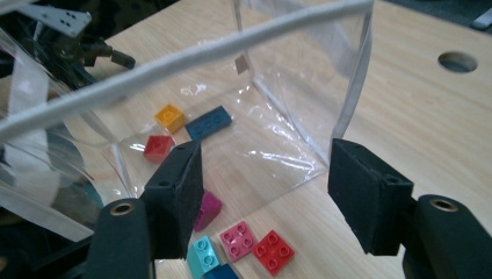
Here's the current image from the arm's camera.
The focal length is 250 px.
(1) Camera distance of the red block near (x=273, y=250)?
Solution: About 24.9 cm.
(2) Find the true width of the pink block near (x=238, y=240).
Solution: About 3.3 cm.
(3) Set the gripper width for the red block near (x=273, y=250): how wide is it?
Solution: About 3.1 cm.
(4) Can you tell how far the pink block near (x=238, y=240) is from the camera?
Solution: About 26.7 cm.
